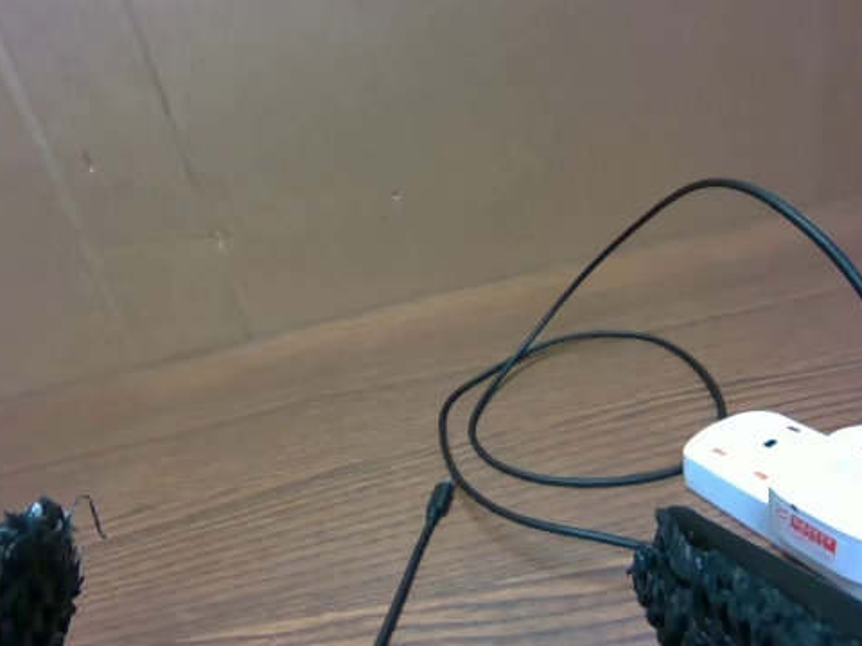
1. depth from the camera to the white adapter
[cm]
22.2 cm.
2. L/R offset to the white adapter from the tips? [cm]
Right 18.4 cm.
